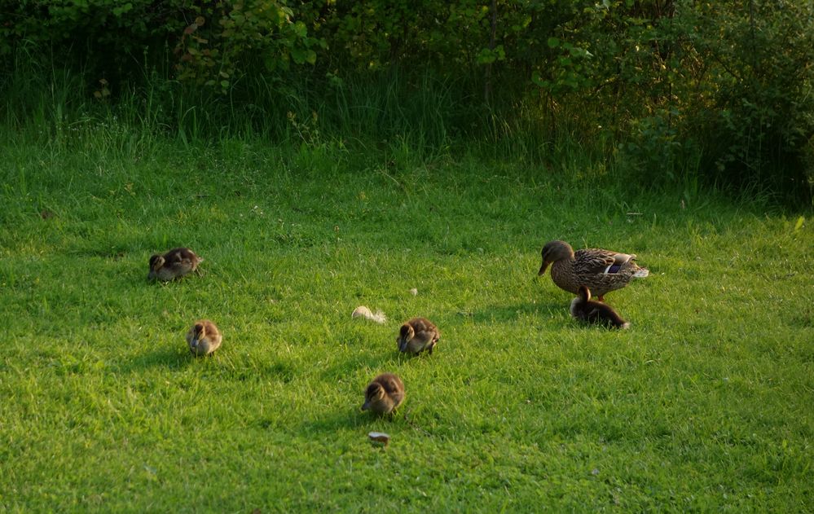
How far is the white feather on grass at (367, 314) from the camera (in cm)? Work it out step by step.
Edges: (352, 311), (386, 318)
Physical size ≈ 30.3 cm
Size in pixels = √((386 - 352)² + (318 - 311)²) = 35 px
Focal length ≈ 890 px
Depth = focal length × physical size / size in pixels = 890 × 30.3 / 35 = 770.5 cm
